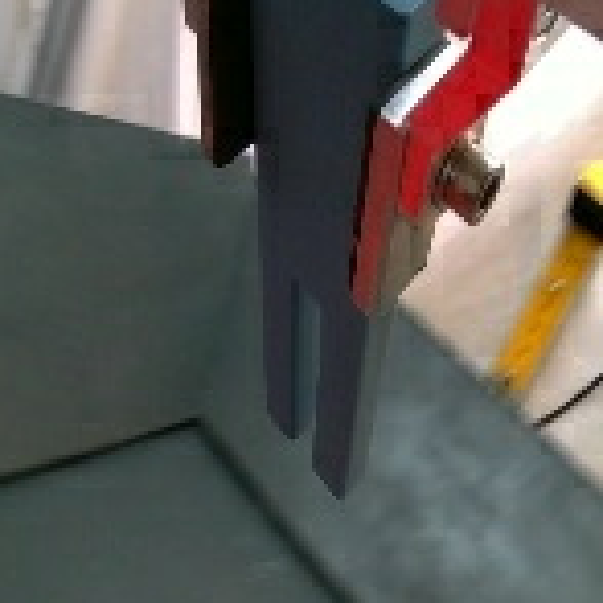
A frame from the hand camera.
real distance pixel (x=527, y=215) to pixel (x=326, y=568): 35.7 cm
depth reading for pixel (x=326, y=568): 53.7 cm
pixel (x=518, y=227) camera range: 69.9 cm
